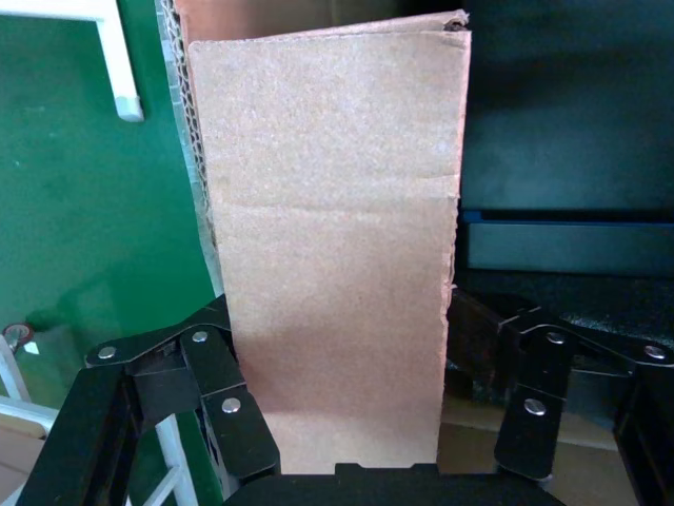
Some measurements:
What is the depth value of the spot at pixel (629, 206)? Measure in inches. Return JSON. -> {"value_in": 13.4}
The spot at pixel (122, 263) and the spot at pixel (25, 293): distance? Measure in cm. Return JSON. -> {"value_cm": 62.1}
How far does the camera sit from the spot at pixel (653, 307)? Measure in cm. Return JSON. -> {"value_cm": 31.1}
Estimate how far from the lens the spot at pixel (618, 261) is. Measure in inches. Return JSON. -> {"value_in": 13.4}
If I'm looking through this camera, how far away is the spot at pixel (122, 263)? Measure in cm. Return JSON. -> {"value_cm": 163.4}
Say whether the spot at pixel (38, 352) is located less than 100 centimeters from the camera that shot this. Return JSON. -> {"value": false}
